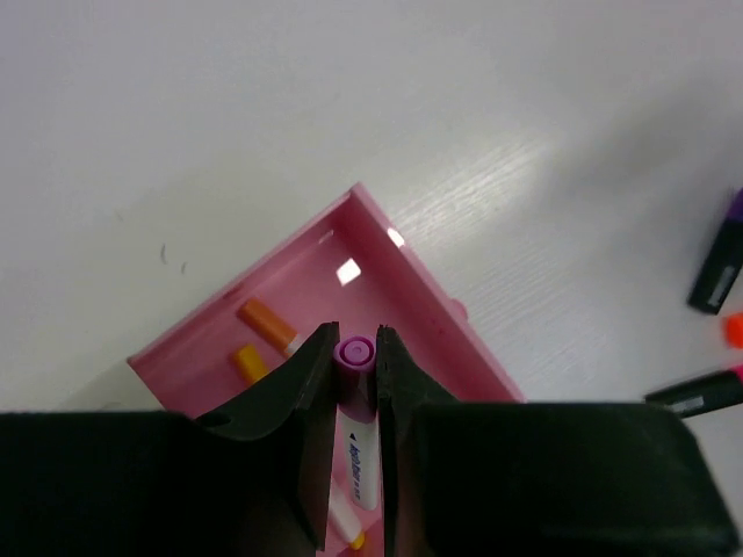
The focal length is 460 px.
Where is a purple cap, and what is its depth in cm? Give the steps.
Location: (354, 354)
Opposite edges: (354, 335), (354, 419)
Apparent span = 419 - 335 = 84 px
Physical span ≈ 2.4 cm
Depth = focal length · physical span / apparent span = 460 · 2.4 / 84 = 13.1 cm
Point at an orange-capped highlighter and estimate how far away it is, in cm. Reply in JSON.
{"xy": [257, 313], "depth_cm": 23.2}
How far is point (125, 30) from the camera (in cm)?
31.2
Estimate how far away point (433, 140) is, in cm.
33.8
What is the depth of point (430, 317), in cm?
22.2
